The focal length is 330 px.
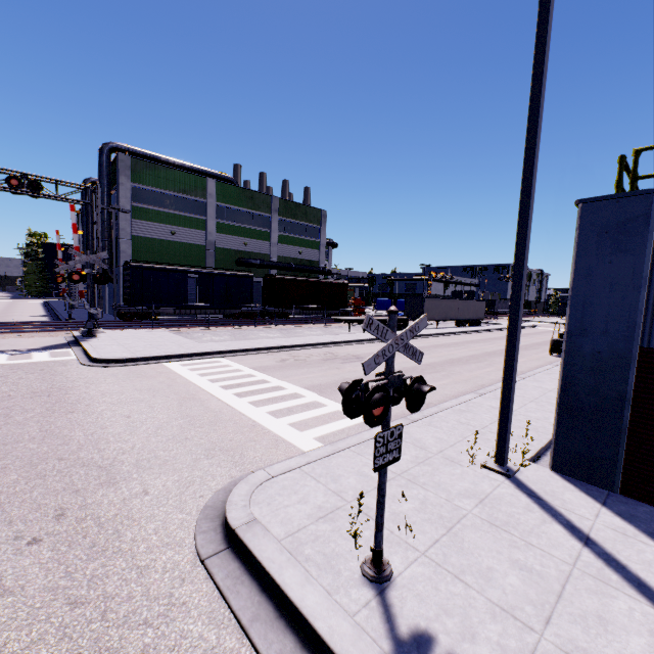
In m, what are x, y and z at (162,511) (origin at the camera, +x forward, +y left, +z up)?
(4.92, 2.47, -2.78)

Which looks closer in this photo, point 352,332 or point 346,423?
point 346,423

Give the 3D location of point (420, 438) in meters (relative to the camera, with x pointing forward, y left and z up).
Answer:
(7.29, -2.08, -2.49)

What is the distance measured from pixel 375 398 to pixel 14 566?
15.5 ft

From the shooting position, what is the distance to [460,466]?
20.1 feet

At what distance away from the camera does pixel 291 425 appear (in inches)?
329

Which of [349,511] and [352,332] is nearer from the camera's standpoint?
[349,511]

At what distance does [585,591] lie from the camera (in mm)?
3561

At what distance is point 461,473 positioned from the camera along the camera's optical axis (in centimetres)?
589

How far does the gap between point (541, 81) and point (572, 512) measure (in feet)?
22.6

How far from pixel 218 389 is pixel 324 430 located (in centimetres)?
471

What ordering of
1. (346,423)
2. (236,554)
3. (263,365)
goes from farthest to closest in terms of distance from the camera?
(263,365) > (346,423) > (236,554)

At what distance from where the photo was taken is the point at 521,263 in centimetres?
570

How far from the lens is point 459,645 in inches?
116

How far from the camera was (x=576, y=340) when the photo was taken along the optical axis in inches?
228

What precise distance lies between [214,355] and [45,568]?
1319 cm

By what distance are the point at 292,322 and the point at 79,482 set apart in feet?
99.4

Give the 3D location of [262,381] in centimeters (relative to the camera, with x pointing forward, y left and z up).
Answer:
(1239, 246, -207)

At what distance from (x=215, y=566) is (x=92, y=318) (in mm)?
20352

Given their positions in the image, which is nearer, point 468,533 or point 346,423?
point 468,533

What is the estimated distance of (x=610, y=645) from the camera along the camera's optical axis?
300cm

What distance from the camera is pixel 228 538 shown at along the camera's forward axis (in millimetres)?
4352

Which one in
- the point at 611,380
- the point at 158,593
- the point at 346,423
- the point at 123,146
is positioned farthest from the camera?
the point at 123,146
